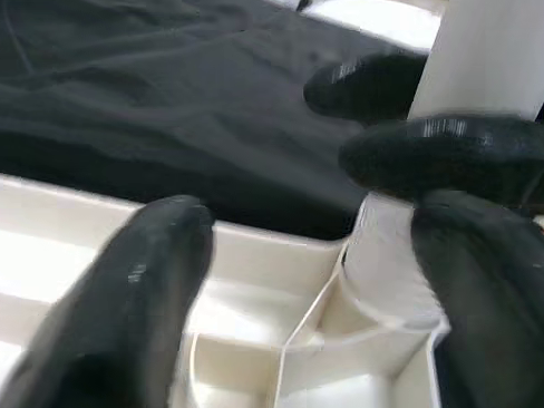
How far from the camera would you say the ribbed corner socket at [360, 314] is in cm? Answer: approx. 19.0 centimeters
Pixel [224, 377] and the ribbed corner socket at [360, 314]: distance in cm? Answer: approx. 6.1 centimeters
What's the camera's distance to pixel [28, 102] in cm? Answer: approx. 27.7 centimeters
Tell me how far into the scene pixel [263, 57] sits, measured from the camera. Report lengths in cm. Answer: approx. 41.1 centimeters
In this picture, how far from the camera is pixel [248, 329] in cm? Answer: approx. 19.4 centimeters
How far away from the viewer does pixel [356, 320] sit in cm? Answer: approx. 19.1 centimeters
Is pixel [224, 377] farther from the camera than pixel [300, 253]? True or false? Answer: false
